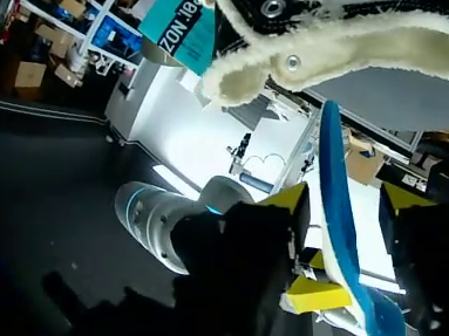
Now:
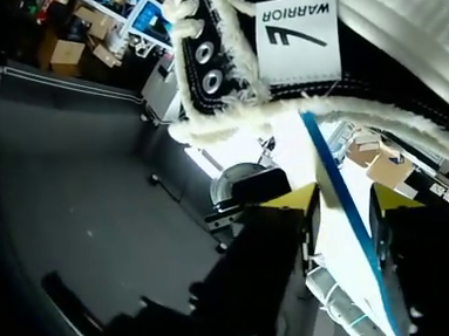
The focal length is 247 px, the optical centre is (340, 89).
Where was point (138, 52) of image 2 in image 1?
[99, 70]
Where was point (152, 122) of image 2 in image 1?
[118, 143]
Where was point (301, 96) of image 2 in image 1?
[375, 11]
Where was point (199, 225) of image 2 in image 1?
hidden
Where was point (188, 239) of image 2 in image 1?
hidden
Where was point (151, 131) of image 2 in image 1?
[118, 153]
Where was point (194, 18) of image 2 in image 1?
out of view
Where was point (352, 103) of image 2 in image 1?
[415, 17]
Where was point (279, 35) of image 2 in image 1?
out of view
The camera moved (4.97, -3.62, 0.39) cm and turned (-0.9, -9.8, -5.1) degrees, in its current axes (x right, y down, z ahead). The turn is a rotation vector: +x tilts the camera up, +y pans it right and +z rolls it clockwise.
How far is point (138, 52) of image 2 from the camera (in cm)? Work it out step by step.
In image 1: (99, 70)
Lens distortion: too large to triangulate
Depth ≈ 271.0 cm
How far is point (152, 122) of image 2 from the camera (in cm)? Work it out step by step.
In image 1: (118, 143)
Lens distortion: too large to triangulate
Depth ≈ 341.9 cm
